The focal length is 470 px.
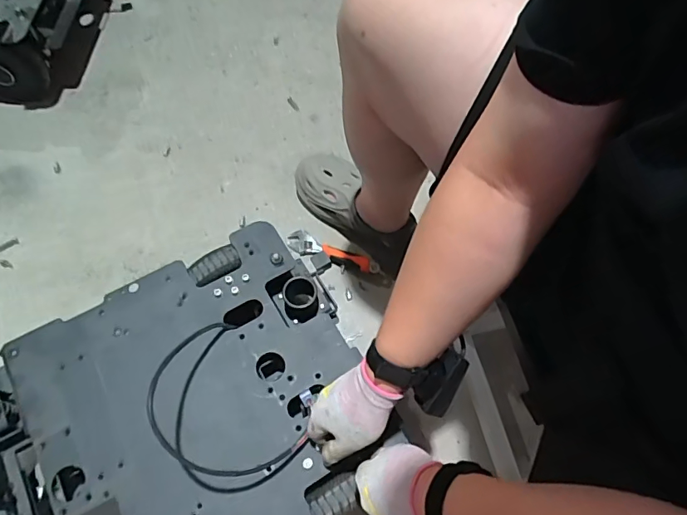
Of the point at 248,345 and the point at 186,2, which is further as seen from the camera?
the point at 186,2

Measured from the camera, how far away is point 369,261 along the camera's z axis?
87.0 centimetres

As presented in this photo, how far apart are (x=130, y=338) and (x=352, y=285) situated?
39.5 centimetres

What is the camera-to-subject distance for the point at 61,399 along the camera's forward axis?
23.78 inches

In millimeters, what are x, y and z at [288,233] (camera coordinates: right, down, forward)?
(-108, -47, 920)

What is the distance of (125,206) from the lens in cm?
93.8

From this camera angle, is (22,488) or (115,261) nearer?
(22,488)

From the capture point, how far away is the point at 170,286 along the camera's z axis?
0.68 m

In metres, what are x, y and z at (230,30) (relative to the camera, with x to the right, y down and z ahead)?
(-0.269, -0.541, 1.113)

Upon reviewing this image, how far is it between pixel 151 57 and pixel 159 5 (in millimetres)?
132

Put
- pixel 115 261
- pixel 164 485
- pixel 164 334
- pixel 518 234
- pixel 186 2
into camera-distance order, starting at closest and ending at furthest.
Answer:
pixel 518 234 → pixel 164 485 → pixel 164 334 → pixel 115 261 → pixel 186 2

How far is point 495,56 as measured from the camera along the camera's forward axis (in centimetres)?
40.8

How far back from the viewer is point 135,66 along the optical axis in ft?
3.53

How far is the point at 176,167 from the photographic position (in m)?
0.97

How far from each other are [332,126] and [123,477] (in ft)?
2.55

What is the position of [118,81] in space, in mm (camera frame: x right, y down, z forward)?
(-504, -393, 1044)

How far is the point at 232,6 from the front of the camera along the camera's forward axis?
110.5cm

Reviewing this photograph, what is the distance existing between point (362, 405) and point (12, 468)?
473mm

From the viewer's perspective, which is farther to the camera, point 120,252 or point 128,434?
point 120,252

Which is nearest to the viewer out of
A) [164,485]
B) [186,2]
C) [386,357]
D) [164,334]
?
[386,357]

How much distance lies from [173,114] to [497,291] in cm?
86.6

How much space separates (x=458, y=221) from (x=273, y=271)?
36.1cm

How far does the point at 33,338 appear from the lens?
0.64 m
